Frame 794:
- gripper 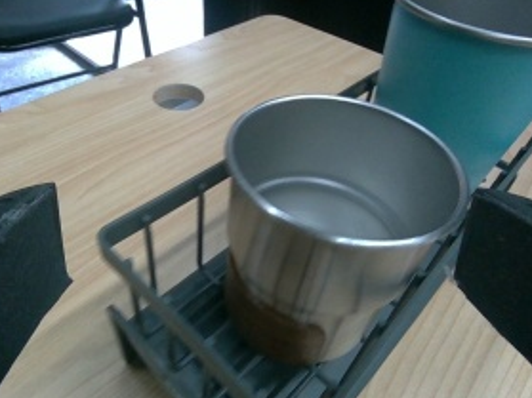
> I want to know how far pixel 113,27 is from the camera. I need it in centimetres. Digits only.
96.3
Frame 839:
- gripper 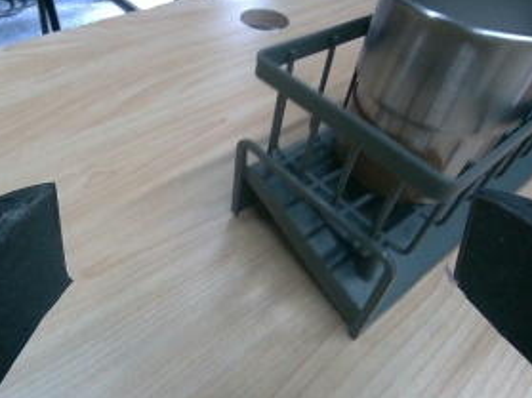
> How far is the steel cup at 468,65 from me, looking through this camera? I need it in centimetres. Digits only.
14.5
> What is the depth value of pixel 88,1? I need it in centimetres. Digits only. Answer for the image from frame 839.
165.5
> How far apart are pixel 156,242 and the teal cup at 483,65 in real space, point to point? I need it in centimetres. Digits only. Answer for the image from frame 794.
20.0
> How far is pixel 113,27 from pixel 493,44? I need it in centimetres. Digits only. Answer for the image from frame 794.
99.4
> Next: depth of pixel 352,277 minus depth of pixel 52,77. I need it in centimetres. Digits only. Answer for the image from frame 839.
-10.9
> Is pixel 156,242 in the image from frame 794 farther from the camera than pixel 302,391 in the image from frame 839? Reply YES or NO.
YES.
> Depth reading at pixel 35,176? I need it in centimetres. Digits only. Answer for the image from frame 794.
29.4
